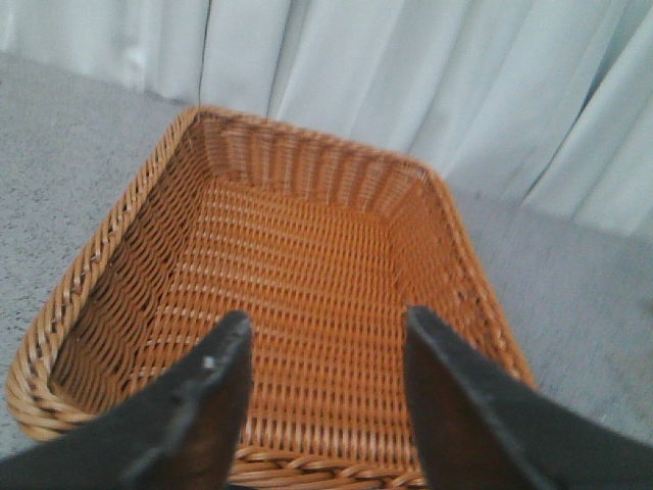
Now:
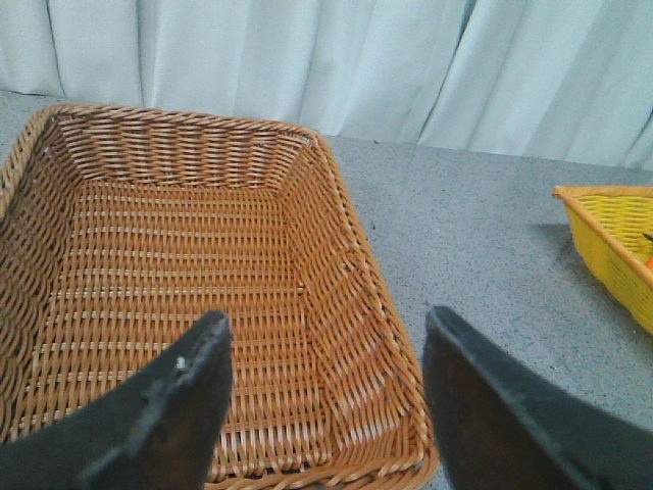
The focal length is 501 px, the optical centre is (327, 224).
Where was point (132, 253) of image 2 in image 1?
[249, 245]
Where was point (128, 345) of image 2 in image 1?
hidden
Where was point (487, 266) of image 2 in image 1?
[593, 333]
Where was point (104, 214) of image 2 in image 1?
[227, 208]
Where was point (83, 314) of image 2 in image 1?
[203, 288]
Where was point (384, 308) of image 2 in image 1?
[502, 337]
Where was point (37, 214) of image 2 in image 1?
[176, 192]
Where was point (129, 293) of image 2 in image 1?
[244, 279]
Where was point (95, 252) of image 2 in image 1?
[217, 238]
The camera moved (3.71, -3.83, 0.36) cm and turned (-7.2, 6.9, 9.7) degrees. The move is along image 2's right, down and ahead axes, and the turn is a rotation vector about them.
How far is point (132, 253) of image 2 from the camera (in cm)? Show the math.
Same point in image 1: (249, 245)
Lens distortion: small
Corrected for the turn = (249, 245) rotated by (7.2, -6.9, -9.7) degrees = (185, 200)
Parallax in x = 185 - 132 = 53 px
Pixels from centre = 185 - 327 = -142 px
Depth = (focal length × move right - pixels from centre × move ahead) / parallax = (501 × 3.71 - (-142) × 0.36) / 53 = (1858.71 - (-51.12)) / 53 = 1909.83 / 53 = 36.0 cm
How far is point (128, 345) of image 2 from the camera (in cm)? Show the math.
Same point in image 1: hidden, so can't triangulate
Depth ≈ 30.7 cm
